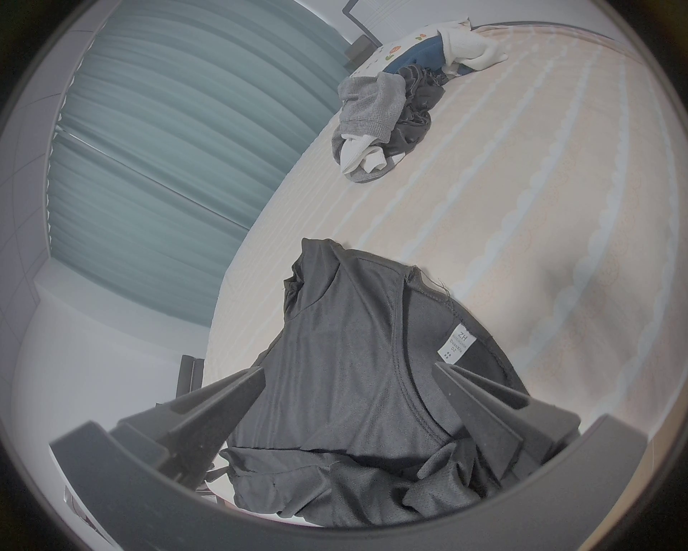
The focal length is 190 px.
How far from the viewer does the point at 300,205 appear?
57.0 cm

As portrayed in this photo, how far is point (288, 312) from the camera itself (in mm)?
322

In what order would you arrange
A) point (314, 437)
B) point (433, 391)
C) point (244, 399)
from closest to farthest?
point (244, 399) < point (433, 391) < point (314, 437)

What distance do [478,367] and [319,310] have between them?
207 mm

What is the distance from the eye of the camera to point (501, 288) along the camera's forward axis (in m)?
0.122

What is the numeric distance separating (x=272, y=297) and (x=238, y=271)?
68.1 cm

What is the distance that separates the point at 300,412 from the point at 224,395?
207 millimetres

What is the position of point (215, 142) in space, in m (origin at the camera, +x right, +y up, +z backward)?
(-0.960, 0.998, -1.031)

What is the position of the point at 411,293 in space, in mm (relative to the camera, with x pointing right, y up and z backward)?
(67, -17, -177)

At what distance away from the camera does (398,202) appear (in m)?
0.245

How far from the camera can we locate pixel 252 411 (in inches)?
12.19

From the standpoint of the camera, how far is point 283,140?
3.942ft

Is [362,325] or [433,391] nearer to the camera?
[433,391]

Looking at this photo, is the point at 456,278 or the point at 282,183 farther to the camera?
the point at 282,183

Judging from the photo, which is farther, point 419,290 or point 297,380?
point 297,380

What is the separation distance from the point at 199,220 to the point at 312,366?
1.771 metres

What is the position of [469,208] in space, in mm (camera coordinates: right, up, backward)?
(131, 70, -165)

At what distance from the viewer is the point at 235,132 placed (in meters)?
1.040

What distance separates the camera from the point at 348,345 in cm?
20.5

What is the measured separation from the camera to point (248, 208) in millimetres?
1461

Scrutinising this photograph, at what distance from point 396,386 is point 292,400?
170mm

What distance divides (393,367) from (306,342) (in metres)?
0.143

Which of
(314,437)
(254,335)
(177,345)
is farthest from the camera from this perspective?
(177,345)
